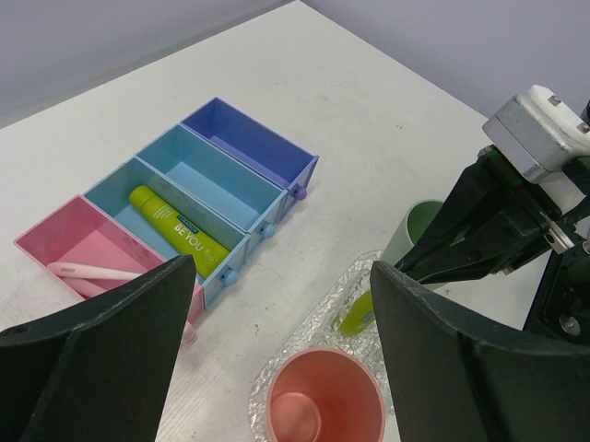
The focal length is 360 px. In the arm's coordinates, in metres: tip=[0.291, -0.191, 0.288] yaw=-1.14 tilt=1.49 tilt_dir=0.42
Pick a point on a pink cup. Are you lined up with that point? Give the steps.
Pink cup: at (324, 396)
Spot straight below the gripper: (236, 390)
Gap right in the image ≈ 0.080 m
Gap up in the image ≈ -0.009 m
Image right, in the arm's axes = (cos(yaw), sin(yaw)) = (cos(-1.14), sin(-1.14)) = (0.418, -0.909)
Image up, in the arm's axes = (-sin(yaw), cos(yaw)) = (0.909, 0.418)
Move = gap right × image right + gap up × image up = 0.080 × (0.418, -0.909) + (-0.009) × (0.909, 0.418) = (0.025, -0.076) m
Target = tip + move = (0.291, -0.191) + (0.025, -0.076) = (0.316, -0.267) m
Distance to move = √(0.025² + (-0.076)²) = 0.080 m
Lined up (within 0.02 m)? 0.080 ≥ 0.02, so no
